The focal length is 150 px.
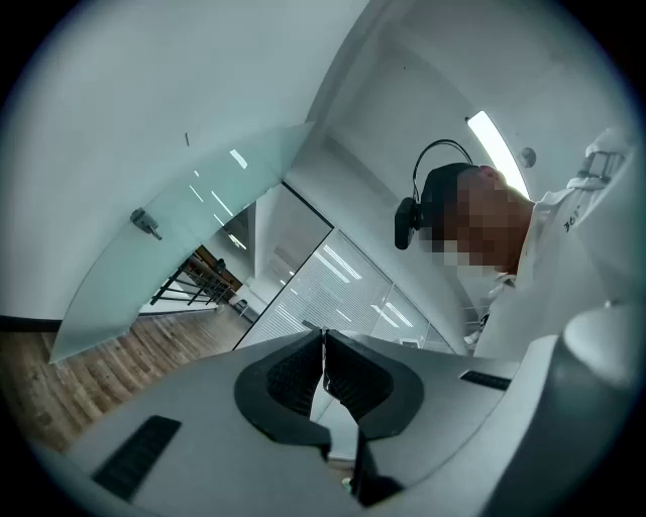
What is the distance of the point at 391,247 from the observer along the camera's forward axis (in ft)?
7.171

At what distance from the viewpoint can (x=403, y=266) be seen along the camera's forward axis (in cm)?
221.5

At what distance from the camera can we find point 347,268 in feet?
5.967

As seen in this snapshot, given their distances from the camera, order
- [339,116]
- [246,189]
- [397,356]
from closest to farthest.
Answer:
[397,356], [246,189], [339,116]

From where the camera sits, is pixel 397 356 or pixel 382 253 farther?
pixel 382 253

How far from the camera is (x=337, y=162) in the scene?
217.1cm

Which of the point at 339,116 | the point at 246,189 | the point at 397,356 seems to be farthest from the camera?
the point at 339,116

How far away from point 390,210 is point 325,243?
1372 mm

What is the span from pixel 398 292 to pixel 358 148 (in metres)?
2.145

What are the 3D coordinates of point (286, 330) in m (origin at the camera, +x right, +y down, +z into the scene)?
(-0.343, 0.696, 1.346)

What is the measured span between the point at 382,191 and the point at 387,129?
91.1cm

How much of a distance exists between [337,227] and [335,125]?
149.8 centimetres

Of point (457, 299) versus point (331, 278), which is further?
point (457, 299)

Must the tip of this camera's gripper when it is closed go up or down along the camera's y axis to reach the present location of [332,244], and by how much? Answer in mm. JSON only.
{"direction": "up", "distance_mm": 203}

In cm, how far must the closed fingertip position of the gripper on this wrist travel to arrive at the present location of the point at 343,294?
166.1

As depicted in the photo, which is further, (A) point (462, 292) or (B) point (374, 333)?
(A) point (462, 292)

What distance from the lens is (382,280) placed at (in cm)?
199.0

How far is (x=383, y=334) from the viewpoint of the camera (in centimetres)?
175.7

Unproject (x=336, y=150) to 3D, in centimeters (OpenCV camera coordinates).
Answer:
(22.1, -165.6, 208.2)

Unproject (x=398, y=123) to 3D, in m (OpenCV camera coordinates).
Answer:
(0.914, -1.617, 1.374)

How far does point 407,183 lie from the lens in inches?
74.43

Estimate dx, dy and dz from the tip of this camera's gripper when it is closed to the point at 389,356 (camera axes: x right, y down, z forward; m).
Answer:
(0.026, -0.003, -0.044)

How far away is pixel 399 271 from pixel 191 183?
2.470 metres

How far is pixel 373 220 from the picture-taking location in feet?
7.096

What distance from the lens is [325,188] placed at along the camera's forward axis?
6.327ft

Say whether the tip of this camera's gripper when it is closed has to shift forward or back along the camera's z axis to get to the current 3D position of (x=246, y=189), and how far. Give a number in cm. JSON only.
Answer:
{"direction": "forward", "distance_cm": 107.1}

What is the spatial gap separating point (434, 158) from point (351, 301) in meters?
2.068
